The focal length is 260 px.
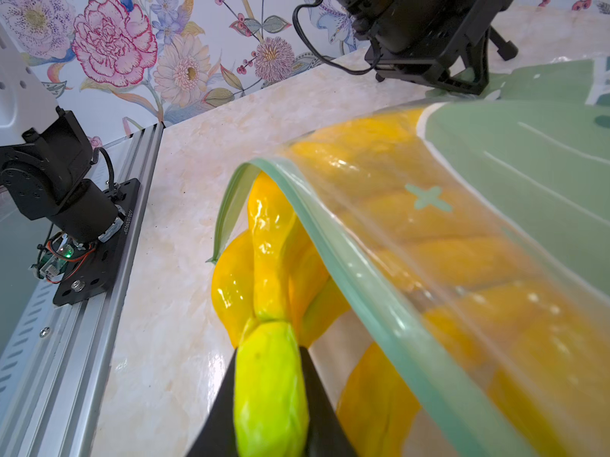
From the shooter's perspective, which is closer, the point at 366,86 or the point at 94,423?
the point at 94,423

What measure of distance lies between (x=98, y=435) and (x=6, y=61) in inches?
11.49

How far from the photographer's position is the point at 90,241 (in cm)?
30.0

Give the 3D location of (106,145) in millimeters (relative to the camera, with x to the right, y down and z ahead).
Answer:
(-457, -178, 533)

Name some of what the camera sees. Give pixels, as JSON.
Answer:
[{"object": "banana", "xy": [267, 244]}]

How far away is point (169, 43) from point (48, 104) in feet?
1.115

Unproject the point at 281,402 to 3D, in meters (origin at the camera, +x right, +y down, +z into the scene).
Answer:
(-0.006, 0.038, 0.062)

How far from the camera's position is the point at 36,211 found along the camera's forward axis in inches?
9.52

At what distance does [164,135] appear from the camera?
496 millimetres

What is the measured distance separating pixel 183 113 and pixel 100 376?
519 mm

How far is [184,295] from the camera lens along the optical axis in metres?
0.245

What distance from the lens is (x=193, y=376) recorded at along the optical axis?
0.197 m

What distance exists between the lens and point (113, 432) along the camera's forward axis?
0.182 meters

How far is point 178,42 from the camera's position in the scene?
476 mm

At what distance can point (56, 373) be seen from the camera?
218 mm

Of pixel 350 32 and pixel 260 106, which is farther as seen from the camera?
pixel 350 32

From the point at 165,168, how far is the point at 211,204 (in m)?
0.159

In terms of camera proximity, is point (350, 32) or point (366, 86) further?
point (350, 32)
